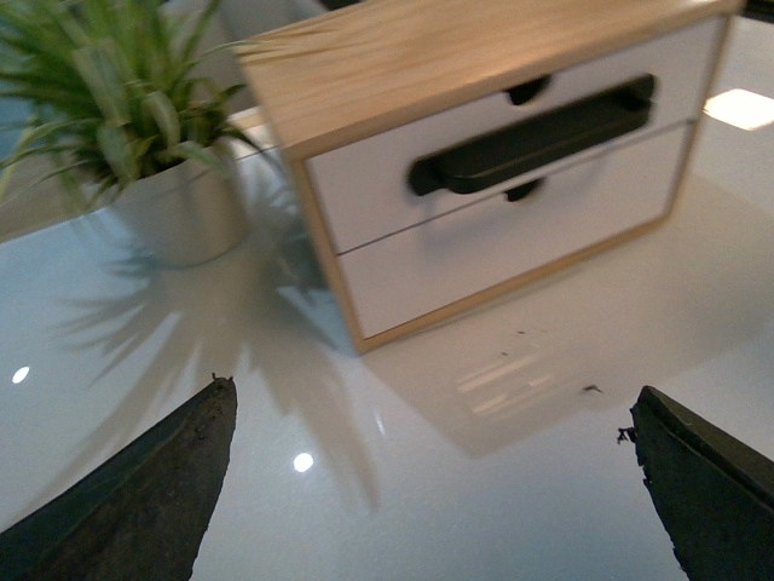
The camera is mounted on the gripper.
hand lined up w/ the handle at pixel (x=509, y=151) to within 0.039 m? Yes or no?
no
